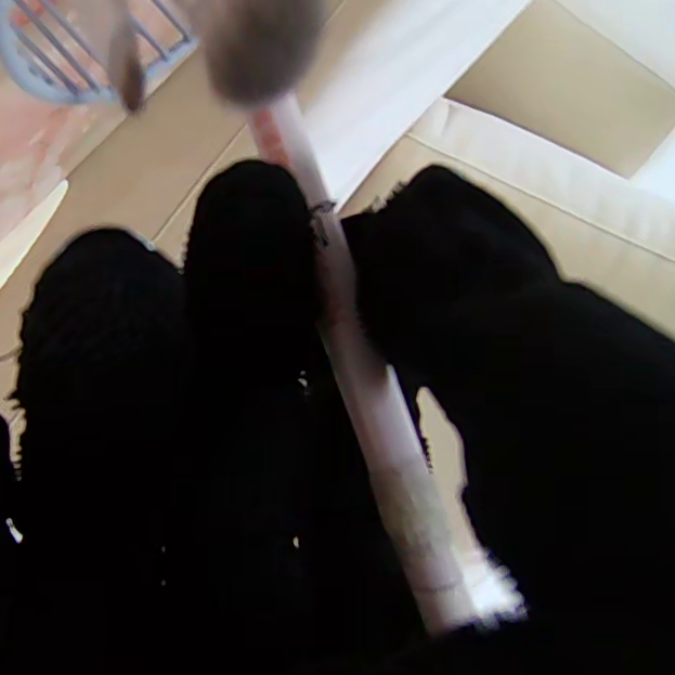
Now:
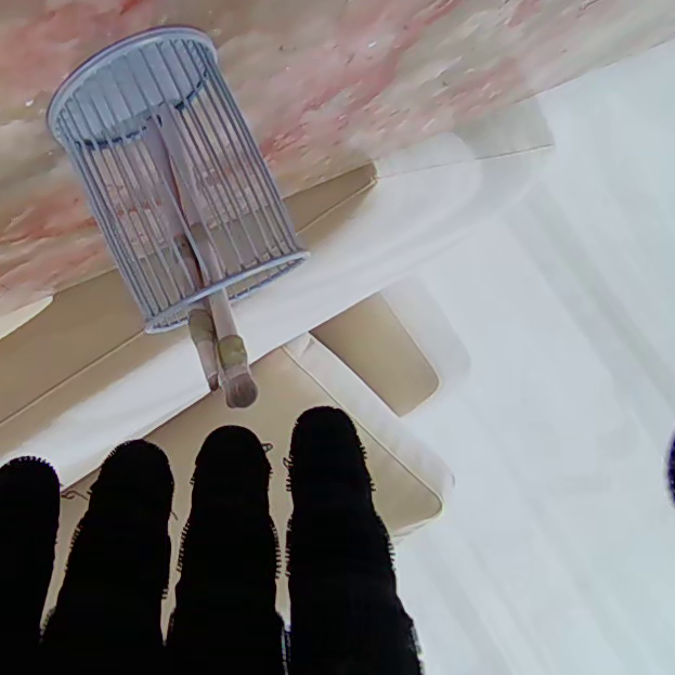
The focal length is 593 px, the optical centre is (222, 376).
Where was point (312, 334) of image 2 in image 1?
[450, 97]
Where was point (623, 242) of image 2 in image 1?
out of view
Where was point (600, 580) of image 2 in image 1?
out of view
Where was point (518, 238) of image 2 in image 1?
out of view
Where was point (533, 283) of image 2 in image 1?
out of view
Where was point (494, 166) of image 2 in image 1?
out of view
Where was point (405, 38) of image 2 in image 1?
out of view
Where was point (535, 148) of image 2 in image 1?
out of view
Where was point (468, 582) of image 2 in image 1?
out of view
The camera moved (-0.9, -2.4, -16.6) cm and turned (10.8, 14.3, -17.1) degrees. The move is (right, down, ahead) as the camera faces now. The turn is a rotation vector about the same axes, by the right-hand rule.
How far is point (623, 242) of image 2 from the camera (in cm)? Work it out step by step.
In image 1: out of view, so can't triangulate
Estimated depth ≈ 74.3 cm
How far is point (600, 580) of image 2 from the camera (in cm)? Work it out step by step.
In image 1: out of view, so can't triangulate
Estimated depth ≈ 62.0 cm
